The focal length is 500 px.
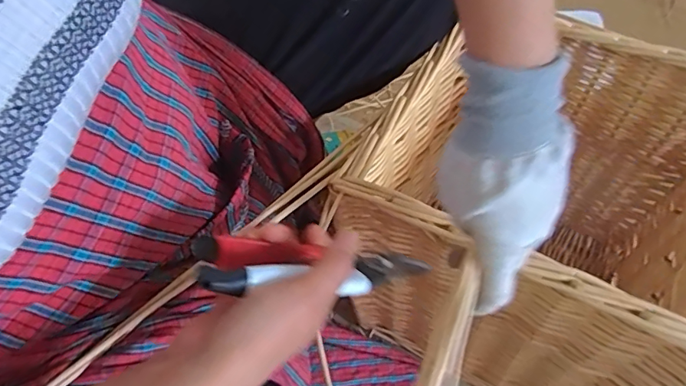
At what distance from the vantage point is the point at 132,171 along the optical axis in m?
0.342

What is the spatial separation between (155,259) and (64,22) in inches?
7.74

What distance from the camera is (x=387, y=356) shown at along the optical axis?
683 mm

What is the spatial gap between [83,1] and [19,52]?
3.6 cm

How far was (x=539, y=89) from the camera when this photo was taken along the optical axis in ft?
0.894

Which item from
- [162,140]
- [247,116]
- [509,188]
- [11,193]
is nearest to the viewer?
[11,193]

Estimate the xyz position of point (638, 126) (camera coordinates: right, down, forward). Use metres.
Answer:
(0.340, -0.076, 0.569)

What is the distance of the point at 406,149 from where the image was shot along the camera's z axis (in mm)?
559

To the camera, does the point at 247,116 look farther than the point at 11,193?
Yes

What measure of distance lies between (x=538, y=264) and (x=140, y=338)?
30.2cm

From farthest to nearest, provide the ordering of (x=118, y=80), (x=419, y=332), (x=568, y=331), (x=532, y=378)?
(x=419, y=332) > (x=532, y=378) > (x=568, y=331) > (x=118, y=80)

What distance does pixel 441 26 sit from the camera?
1.631 feet

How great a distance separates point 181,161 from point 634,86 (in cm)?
47.2

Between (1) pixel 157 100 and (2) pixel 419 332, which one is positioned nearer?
(1) pixel 157 100

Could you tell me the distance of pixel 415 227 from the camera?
42.9 centimetres

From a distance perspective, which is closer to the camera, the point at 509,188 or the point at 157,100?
the point at 509,188

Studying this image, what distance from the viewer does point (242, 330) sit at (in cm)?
26.6

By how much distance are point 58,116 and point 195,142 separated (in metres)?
0.192

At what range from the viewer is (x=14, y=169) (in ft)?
0.690

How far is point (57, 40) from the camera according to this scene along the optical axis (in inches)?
8.50

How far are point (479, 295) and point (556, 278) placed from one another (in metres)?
0.086

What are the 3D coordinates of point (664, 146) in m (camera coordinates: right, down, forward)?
(0.370, -0.053, 0.569)

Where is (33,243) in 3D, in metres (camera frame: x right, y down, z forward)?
(-0.178, 0.029, 0.290)
